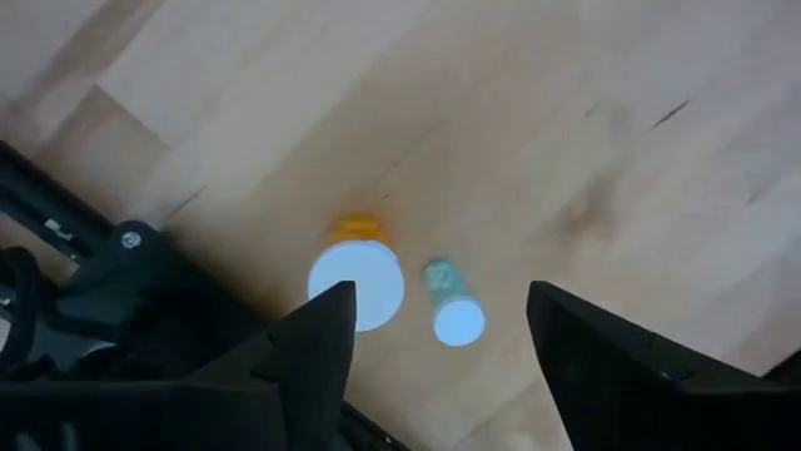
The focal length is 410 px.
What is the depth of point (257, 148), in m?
0.23
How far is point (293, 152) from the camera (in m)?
0.23
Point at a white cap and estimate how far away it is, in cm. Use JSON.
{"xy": [359, 262], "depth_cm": 19.3}
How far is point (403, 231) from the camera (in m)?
0.26
